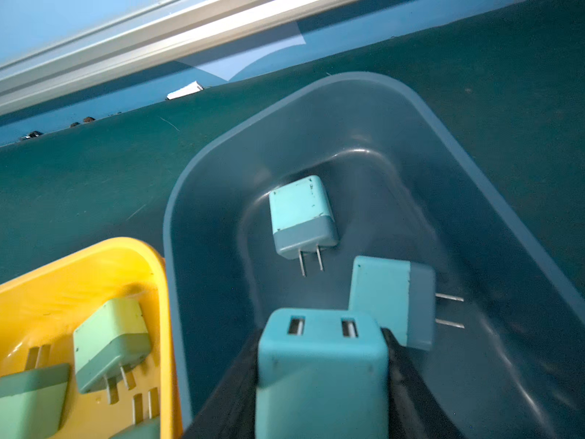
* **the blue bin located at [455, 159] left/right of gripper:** Right
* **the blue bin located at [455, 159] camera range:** 115 mm
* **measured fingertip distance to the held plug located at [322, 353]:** 25 mm
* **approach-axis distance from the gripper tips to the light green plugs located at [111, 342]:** 52 mm
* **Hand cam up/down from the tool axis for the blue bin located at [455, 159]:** Up
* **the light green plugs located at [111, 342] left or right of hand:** Left
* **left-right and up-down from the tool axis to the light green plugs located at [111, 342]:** 146 mm to the left, then 68 mm down
